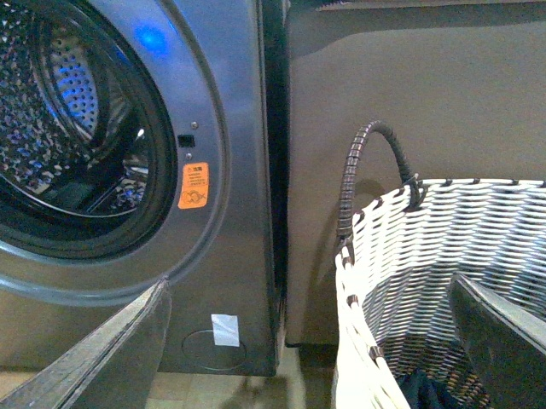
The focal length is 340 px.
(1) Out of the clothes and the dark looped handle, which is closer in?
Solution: dark looped handle
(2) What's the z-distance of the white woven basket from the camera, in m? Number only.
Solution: 0.403
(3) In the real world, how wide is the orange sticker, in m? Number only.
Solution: 0.033
